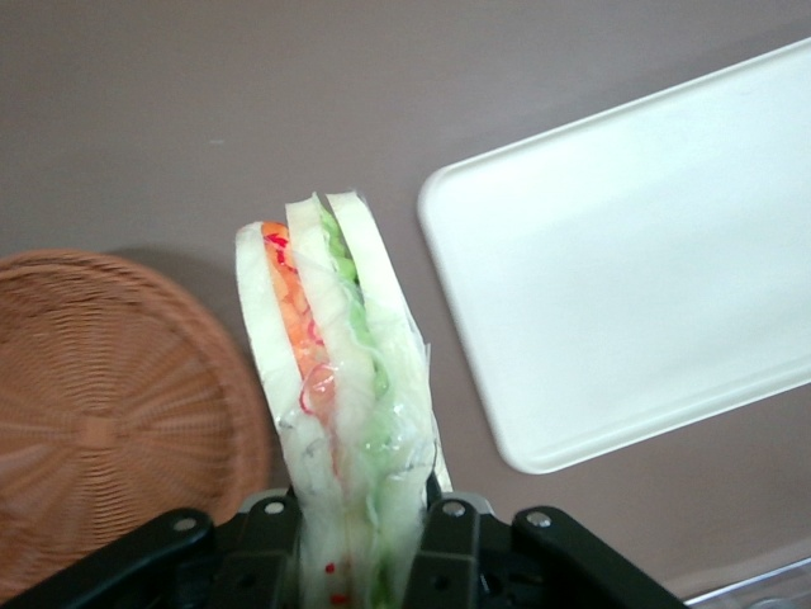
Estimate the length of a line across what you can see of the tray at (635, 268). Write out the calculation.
Actual size ≈ 27.0 cm
Edges: (608, 111), (714, 415)
Size in the image = sqrt((714 - 608)^2 + (415 - 111)^2) = 322 px
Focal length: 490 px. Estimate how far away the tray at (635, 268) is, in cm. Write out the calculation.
Depth = focal length * actual size / size in the image = 490 * 27.0 / 322 = 41.1 cm
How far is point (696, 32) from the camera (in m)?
0.394
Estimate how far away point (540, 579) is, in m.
0.100
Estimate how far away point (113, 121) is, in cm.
39.7
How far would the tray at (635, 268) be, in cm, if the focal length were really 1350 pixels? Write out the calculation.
Depth = focal length * actual size / size in the image = 1350 * 27.0 / 322 = 113.2 cm
